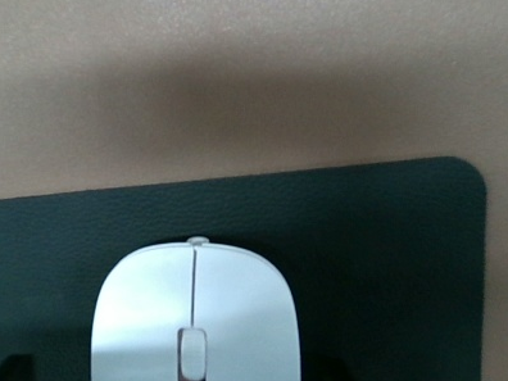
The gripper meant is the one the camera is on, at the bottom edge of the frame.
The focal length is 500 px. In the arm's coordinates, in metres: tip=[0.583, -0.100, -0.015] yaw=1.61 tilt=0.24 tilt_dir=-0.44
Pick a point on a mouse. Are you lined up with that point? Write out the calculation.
Mouse: pixel (196, 350)
Where the gripper would land: (176, 370)
Gap right in the picture: about 0.010 m
Gap up in the picture: about 0.024 m
Picture right, in the arm's axes = (cos(yaw), sin(yaw)) = (cos(1.61), sin(1.61)) = (-0.039, 0.999)
Picture up, in the arm's axes = (-sin(yaw), cos(yaw)) = (-0.999, -0.039)
Move = gap right * picture right + gap up * picture up = 0.010 * (-0.039, 0.999) + 0.024 * (-0.999, -0.039) = (-0.024, 0.009) m
New position = tip + move = (0.583, -0.100) + (-0.024, 0.009) = (0.559, -0.091) m
Distance to move = sqrt((-0.024)^2 + 0.009^2) = 0.026 m
Lined up (within 0.02 m)? 0.026 >= 0.02, so no
